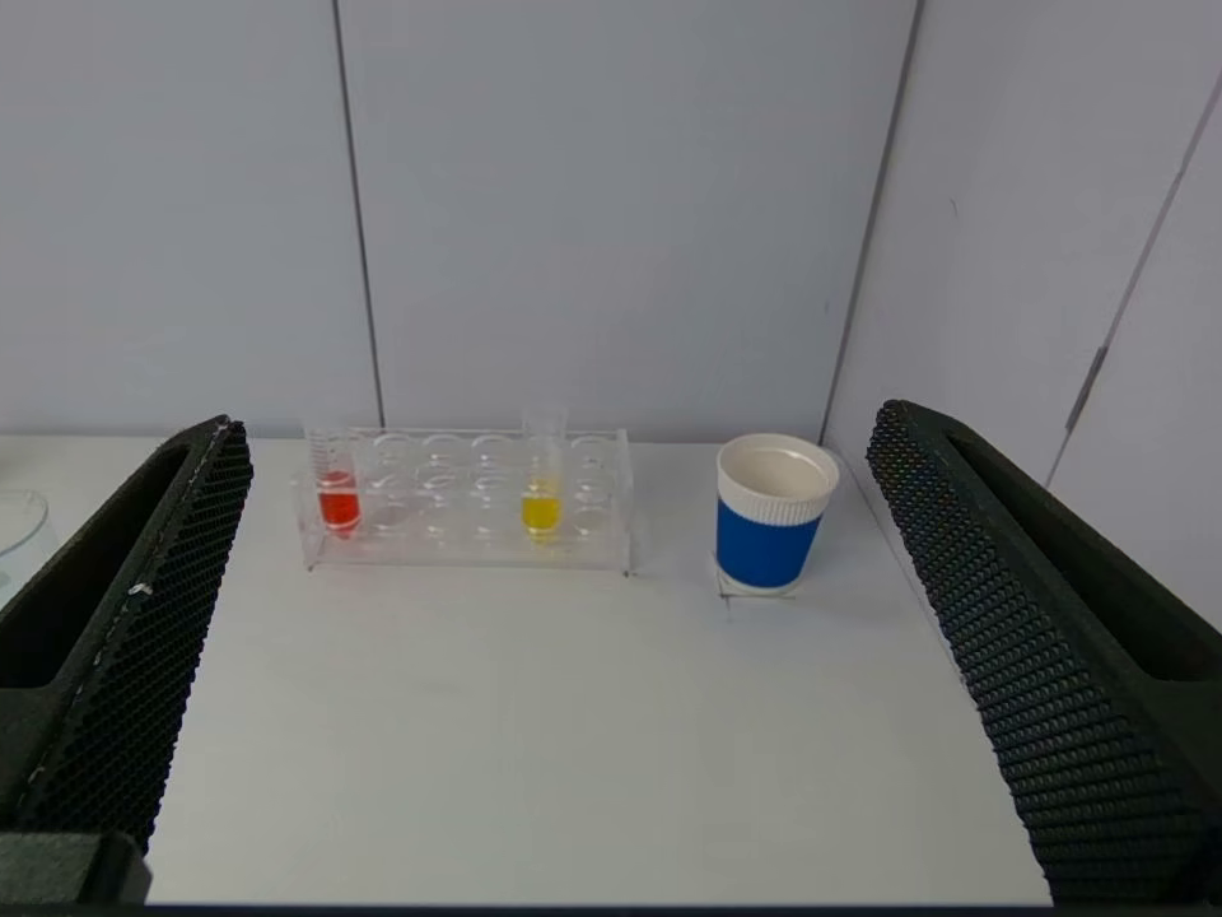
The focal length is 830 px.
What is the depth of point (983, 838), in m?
0.42
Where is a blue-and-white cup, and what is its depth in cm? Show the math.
Pixel: (775, 469)
Edge pixels: (776, 594), (778, 435)
Size in the image = sqrt((778 - 776)^2 + (594 - 435)^2) = 159 px
Actual size: about 10.7 cm
Distance = focal length * actual size / size in the image = 830 * 10.7 / 159 = 55.9 cm
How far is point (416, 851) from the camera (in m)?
0.42
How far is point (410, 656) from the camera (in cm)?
53.0
